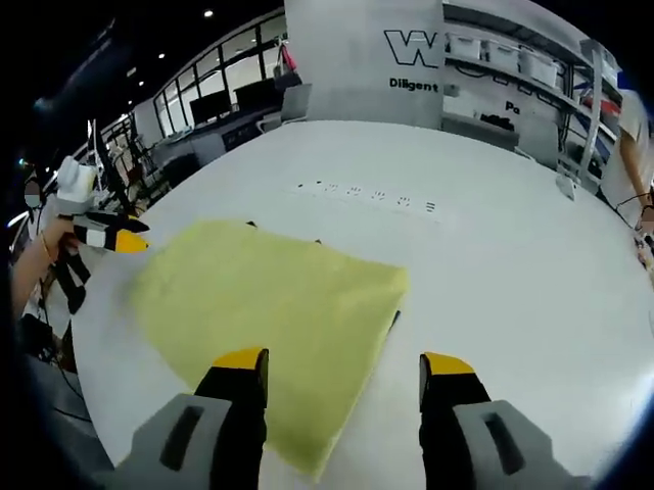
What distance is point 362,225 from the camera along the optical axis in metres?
0.283

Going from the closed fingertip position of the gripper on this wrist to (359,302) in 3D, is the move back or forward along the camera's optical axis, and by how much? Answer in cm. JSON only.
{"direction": "forward", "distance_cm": 6.9}

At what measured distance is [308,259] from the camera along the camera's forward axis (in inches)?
9.55

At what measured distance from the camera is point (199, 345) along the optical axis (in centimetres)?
17.4

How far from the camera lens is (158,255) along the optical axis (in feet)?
0.913

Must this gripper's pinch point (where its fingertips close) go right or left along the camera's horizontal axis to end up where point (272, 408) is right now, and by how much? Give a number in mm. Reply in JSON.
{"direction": "left", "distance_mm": 65}

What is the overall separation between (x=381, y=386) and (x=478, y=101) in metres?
2.222

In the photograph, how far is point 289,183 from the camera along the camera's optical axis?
0.394m

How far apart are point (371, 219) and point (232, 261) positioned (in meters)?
0.193

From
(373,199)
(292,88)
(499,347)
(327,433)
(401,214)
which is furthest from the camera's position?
(292,88)

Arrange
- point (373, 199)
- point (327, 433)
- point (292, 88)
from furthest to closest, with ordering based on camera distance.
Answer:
point (292, 88), point (373, 199), point (327, 433)

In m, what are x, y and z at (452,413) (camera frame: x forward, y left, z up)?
(0.052, -0.039, -0.055)

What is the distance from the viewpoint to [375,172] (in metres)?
0.397

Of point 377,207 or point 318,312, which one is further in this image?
point 377,207

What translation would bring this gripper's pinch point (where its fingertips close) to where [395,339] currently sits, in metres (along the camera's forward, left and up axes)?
(0.046, -0.038, -0.018)

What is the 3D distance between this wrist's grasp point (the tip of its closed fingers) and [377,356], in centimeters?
4.7

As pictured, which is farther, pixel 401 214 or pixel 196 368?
pixel 401 214

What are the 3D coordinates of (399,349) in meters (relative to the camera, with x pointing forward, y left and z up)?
(0.167, -0.051, -0.080)

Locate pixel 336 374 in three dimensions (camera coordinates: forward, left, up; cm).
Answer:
(15.2, 0.2, -9.4)

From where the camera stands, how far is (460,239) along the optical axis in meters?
0.252

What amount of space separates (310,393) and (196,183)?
1.995ft

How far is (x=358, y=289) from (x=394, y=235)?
0.098 meters

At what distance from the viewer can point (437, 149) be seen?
1.633ft

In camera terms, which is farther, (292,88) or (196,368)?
(292,88)

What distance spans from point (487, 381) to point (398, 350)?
91 mm

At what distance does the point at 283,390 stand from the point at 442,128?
1.954 m

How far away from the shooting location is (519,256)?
0.720 feet
